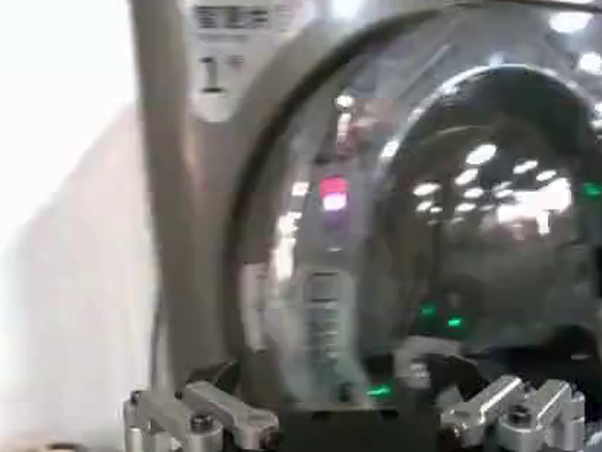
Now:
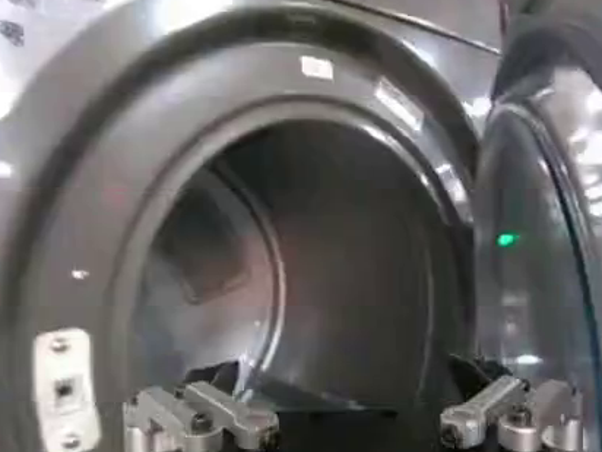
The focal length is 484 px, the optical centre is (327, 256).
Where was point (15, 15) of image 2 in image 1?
[237, 50]
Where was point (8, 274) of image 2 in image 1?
[231, 224]
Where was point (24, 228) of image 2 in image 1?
[240, 194]
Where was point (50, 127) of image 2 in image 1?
[257, 124]
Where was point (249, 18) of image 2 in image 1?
[398, 23]
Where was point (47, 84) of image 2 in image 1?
[255, 94]
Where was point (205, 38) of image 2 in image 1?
[363, 45]
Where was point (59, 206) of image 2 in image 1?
[261, 179]
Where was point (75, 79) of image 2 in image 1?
[272, 89]
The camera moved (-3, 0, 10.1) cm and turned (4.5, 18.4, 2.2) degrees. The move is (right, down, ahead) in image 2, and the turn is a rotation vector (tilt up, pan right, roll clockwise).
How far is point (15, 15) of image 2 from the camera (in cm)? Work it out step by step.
Match in image 1: (237, 50)
Lens distortion: small
Corrected for the turn = (237, 50) rotated by (-4.5, -18.4, -2.2) degrees = (57, 79)
Parallax in y = 79 - 15 = 64 px
Pixels from centre = 79 - 256 = -177 px
Depth = (focal length * move down - pixels from centre * move ahead) / parallax = (484 * 0 - (-177) * 10.1) / 64 = (0 - (-1787.7)) / 64 = 1787.7 / 64 = 27.9 cm
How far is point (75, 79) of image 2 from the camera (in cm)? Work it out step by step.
Match in image 1: (272, 89)
Lens distortion: small
Corrected for the turn = (272, 89) rotated by (-4.5, -18.4, -2.2) degrees = (100, 123)
Parallax in y = 123 - 79 = 44 px
Pixels from centre = 123 - 256 = -133 px
Depth = (focal length * move down - pixels from centre * move ahead) / parallax = (484 * 0 - (-133) * 10.1) / 44 = (0 - (-1343.3)) / 44 = 1343.3 / 44 = 30.5 cm
